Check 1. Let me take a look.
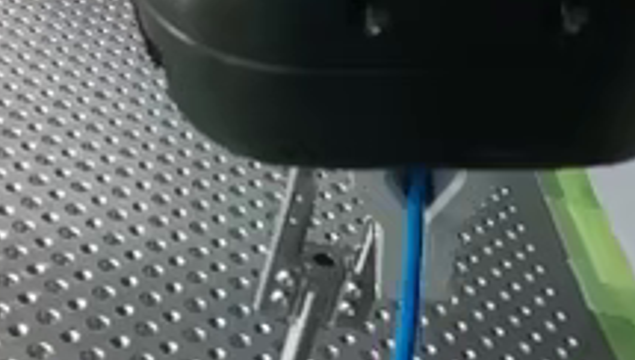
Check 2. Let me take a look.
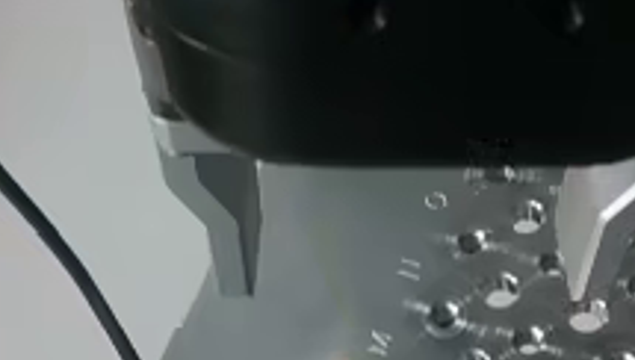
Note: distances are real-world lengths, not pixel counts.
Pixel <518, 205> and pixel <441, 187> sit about 0.02 meters from each other.
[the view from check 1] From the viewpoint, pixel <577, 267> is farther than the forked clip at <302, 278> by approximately 0.27 meters.
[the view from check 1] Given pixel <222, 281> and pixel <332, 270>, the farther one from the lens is pixel <222, 281>.
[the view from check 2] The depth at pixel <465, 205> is 0.22 meters.
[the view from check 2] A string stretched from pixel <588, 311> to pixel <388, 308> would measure 0.05 meters.
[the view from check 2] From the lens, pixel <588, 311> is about 0.20 meters away.
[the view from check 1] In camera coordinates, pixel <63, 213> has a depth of 0.44 meters.
